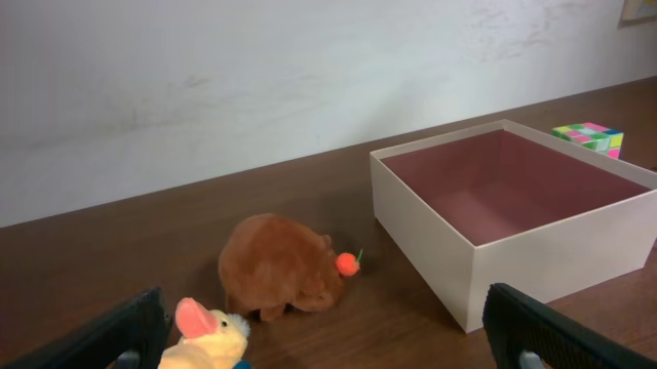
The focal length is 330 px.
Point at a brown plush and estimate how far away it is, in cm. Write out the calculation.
Position in the image: (277, 257)
Opposite edges: (220, 275), (335, 254)
Span in the image = sqrt((335 - 220)^2 + (275 - 254)^2) = 117 px
Real span ≈ 10.4 cm
Depth = focal length * real span / span in the image = 330 * 10.4 / 117 = 29.3 cm
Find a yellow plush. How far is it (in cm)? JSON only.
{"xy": [210, 346], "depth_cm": 24.1}
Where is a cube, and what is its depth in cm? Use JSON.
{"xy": [589, 134], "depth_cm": 44.2}
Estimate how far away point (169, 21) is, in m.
0.487
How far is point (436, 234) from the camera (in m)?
0.282
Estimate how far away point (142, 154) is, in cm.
55.5
